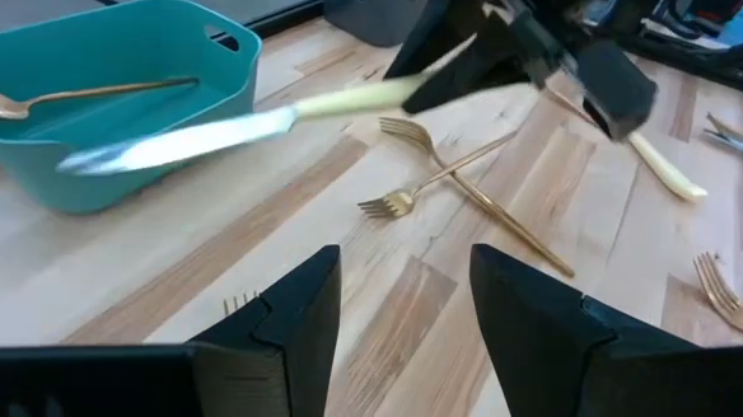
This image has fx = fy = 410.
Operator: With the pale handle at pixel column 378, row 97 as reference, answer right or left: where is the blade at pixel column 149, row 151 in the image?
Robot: Left
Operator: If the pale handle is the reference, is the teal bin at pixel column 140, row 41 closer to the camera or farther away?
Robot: Farther
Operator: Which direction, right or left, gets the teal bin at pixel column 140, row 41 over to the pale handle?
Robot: Right
